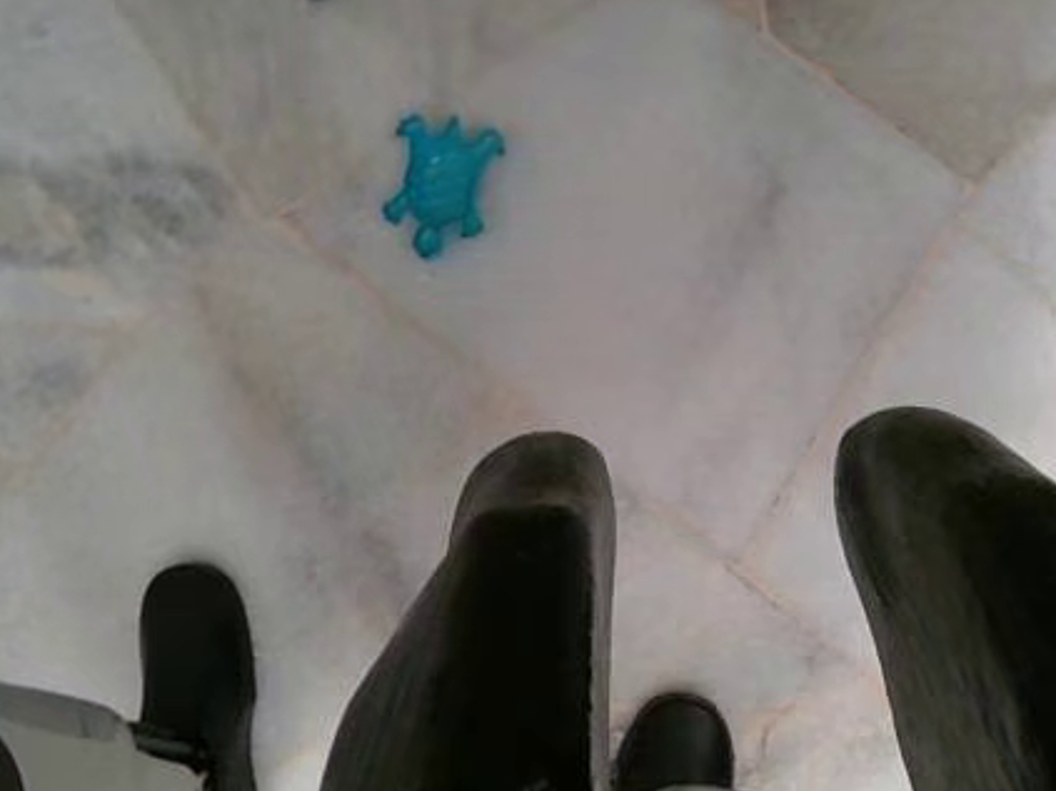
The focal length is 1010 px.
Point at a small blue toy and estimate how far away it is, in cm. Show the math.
Position in the image: (445, 178)
Opposite edges: (418, 255), (457, 118)
Size in pixels = √((457 − 418)² + (255 − 118)²) = 142 px
Real size ≈ 9.2 cm
Distance = focal length × real size / size in pixels = 1010 × 9.2 / 142 = 65.4 cm
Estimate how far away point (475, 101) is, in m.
0.661
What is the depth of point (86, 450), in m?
0.670
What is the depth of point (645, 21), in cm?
65.8
